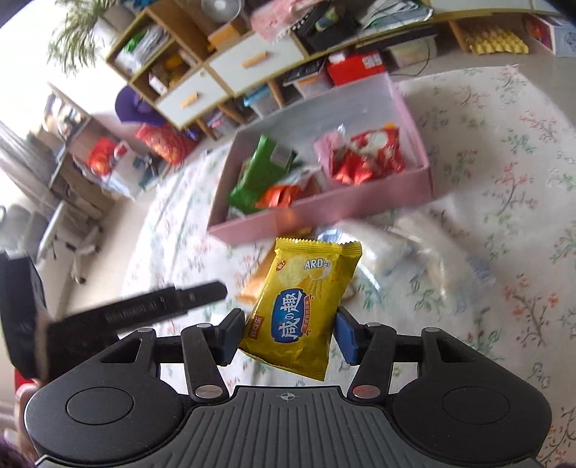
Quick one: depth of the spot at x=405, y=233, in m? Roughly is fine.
Approximately 0.21m
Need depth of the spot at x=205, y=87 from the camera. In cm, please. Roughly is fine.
Approximately 100cm
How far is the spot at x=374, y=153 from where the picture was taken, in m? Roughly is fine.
Approximately 0.23m
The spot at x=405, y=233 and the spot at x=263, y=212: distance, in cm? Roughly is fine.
Approximately 14cm
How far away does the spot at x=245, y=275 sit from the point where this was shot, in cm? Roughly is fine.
Approximately 30cm
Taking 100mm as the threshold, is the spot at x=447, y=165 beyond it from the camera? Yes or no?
Yes
